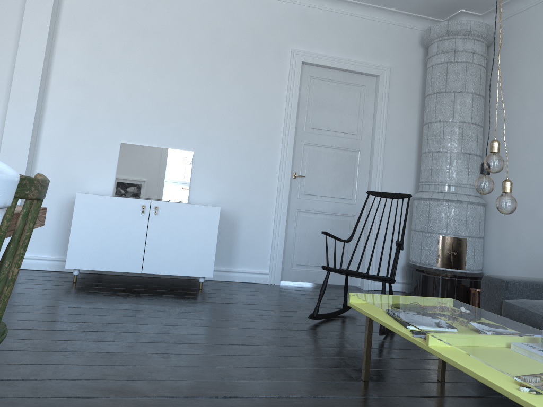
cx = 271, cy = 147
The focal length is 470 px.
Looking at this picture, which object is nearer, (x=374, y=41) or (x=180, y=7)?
(x=180, y=7)

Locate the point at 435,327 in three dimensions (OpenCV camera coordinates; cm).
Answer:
(268, 293, 762)

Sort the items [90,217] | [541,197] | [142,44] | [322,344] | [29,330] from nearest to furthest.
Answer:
1. [29,330]
2. [322,344]
3. [90,217]
4. [541,197]
5. [142,44]

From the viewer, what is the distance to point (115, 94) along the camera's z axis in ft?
14.9

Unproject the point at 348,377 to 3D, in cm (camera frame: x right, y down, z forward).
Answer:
(38, 113, 230)

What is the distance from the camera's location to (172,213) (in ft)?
13.2

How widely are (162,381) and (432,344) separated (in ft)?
3.75

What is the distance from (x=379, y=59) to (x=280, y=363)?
377 cm

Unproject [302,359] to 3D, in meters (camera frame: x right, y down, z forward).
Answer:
(0.17, 1.13, 2.51)

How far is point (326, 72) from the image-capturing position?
5164 millimetres

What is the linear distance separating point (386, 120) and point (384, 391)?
348cm

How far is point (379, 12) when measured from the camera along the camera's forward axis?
209 inches

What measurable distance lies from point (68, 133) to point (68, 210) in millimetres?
717

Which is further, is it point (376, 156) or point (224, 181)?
point (376, 156)

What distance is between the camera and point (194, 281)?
14.5ft

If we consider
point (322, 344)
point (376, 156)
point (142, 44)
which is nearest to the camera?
point (322, 344)

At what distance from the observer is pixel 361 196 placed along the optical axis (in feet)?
16.9

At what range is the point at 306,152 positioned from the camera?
5029 millimetres

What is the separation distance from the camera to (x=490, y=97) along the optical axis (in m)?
5.01

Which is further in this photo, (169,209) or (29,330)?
(169,209)

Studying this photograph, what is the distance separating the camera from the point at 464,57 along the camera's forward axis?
190 inches

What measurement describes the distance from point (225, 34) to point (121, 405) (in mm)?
3778

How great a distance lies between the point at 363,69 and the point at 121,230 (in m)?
3.05
